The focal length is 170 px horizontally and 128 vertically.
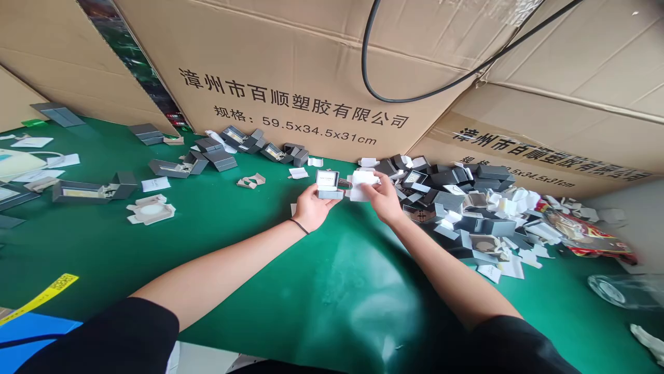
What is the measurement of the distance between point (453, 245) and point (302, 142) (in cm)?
46.5

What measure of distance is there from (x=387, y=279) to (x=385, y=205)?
0.17 m

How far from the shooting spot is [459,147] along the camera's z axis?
1.361ft

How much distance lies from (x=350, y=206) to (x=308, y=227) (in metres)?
0.13

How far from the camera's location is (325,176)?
13.59 inches

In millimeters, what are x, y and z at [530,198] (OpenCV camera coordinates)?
(450, 31, 375)

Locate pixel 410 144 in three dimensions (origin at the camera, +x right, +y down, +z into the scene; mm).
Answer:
(204, -151, 431)

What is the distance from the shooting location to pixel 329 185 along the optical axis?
34.5cm

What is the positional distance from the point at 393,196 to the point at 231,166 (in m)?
0.37

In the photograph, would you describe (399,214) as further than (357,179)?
No

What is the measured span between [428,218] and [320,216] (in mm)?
246

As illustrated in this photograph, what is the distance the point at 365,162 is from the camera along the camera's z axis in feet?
1.56

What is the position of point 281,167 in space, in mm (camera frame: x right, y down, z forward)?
(-131, -71, 435)

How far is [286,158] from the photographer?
1.463 feet

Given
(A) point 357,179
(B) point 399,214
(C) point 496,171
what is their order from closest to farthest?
(B) point 399,214, (A) point 357,179, (C) point 496,171

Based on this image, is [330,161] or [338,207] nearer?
[338,207]

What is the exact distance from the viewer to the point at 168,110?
17.43 inches

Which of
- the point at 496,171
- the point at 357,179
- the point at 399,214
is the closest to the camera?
the point at 399,214

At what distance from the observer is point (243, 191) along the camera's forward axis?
358 millimetres

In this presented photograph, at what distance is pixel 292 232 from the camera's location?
10.96 inches

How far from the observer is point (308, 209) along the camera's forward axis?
0.29m

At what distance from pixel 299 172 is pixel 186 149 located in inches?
11.47
